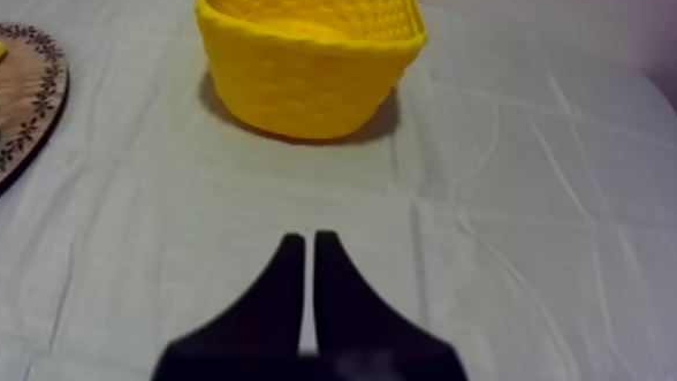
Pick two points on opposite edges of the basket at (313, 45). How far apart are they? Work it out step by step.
True size ≈ 16.5 cm
Edges: (203, 44), (424, 44)
Size in the image = 424 - 203 = 221 px
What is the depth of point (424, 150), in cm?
40.1
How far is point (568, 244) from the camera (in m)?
0.356
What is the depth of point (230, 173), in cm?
34.0
